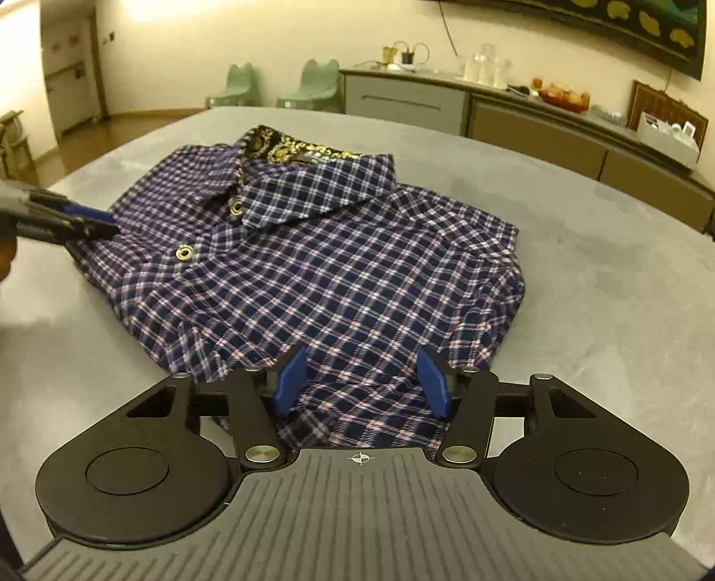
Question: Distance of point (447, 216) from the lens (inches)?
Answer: 10.4 in

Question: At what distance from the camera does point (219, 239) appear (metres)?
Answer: 0.236 m

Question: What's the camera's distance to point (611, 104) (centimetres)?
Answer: 104.4 cm

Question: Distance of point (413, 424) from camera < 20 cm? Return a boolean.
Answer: True

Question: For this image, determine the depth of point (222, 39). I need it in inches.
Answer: 73.6 in

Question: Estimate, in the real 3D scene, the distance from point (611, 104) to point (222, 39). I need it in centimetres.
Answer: 262.9 cm

